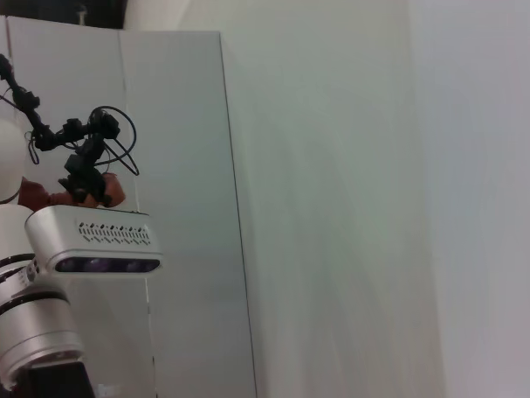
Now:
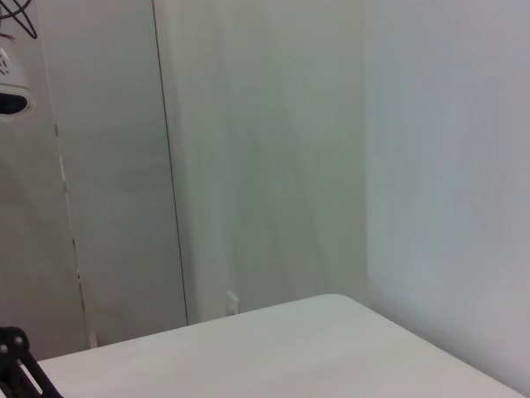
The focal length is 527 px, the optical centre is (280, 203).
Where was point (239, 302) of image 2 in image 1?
out of view
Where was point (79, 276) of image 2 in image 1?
[157, 396]
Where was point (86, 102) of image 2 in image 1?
[175, 230]
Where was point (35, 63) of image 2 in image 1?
[134, 197]
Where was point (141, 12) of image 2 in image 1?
[228, 151]
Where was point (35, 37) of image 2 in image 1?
[137, 174]
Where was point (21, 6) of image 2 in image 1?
[126, 150]
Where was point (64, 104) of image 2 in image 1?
[156, 232]
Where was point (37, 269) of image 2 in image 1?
[120, 388]
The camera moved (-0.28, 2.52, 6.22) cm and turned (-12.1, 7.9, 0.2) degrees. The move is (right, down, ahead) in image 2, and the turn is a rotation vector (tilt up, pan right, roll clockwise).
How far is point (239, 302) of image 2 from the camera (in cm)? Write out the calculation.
In image 1: out of view, so can't triangulate
Depth by eye: about 130.0 cm
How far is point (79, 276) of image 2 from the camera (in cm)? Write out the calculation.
In image 1: (157, 396)
Lens distortion: small
Corrected for the turn = (157, 396) rotated by (12.1, -7.9, -0.2) degrees = (87, 283)
Shift in x = 87 - 79 = 8 px, too small to triangulate
Depth by eye: about 146.8 cm
